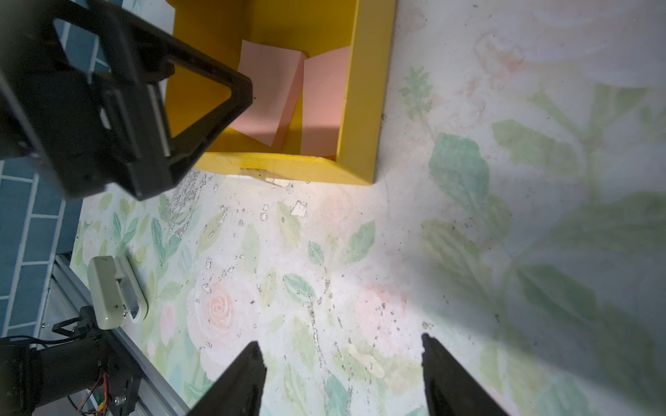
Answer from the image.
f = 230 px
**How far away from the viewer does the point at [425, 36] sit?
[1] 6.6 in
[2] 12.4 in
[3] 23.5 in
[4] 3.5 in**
[1]

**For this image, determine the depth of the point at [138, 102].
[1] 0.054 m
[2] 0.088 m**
[2]

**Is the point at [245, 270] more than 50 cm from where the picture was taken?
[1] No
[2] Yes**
[1]

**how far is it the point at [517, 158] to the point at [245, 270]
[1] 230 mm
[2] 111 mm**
[1]

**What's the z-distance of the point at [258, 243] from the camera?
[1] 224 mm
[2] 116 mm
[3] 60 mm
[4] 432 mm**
[1]

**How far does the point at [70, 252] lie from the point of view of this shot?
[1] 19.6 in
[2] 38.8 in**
[1]

